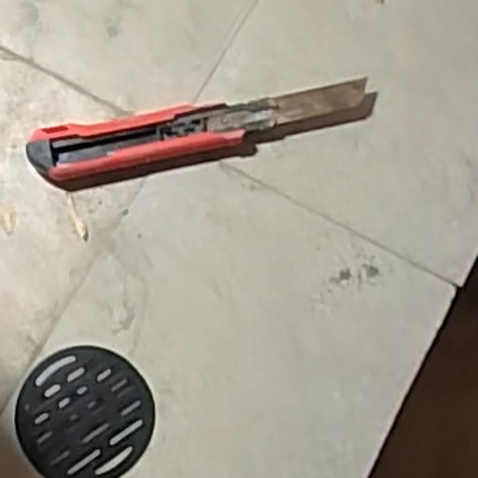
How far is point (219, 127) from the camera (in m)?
0.494
